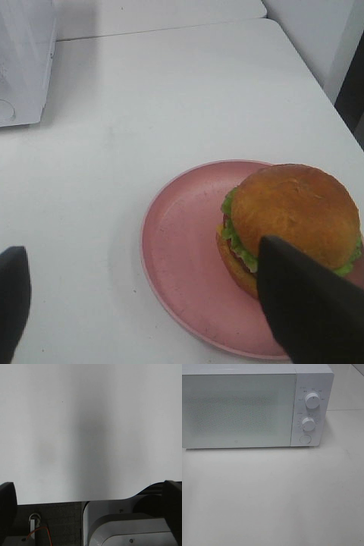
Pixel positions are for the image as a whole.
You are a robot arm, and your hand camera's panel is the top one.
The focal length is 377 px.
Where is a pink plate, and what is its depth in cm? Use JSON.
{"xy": [183, 258], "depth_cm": 37.8}
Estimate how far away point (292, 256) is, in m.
0.102
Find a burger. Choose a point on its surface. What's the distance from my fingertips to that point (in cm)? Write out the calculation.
Where the fingertips would meet: at (153, 295), depth ≈ 11.6 cm
Burger: at (294, 215), depth ≈ 26.4 cm
Ahead = object depth − fingertip depth = 26.4 − 11.6 = 14.8 cm
Right of the fingertips ≈ 10.4 cm
Down from the fingertips ≈ -0.5 cm
Straight-line distance = √(ahead² + right² + down²) = √(14.8² + 10.4² + (-0.5)²) = 18.1 cm
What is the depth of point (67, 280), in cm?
38.3
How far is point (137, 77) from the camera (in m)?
0.611
